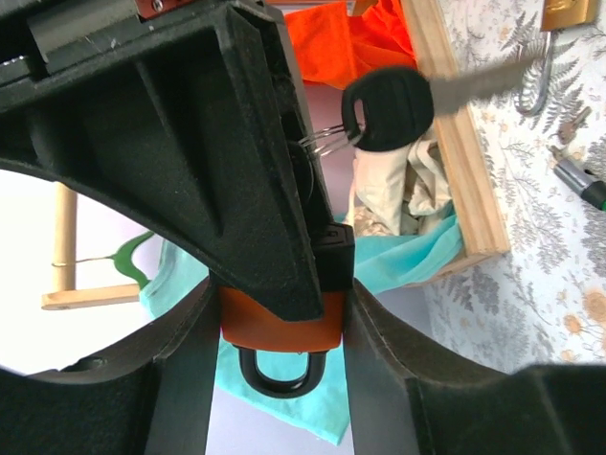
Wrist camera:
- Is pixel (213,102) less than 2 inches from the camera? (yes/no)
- no
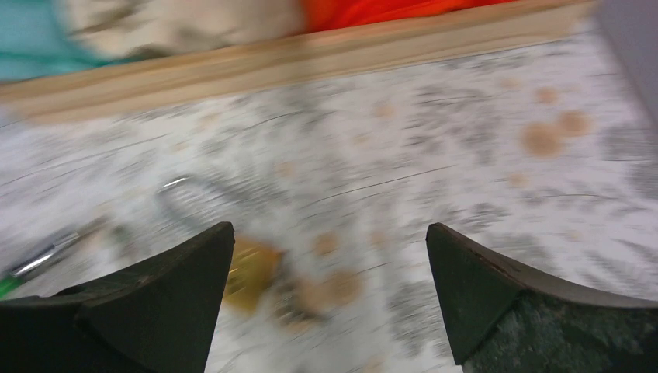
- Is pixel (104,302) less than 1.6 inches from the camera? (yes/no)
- no
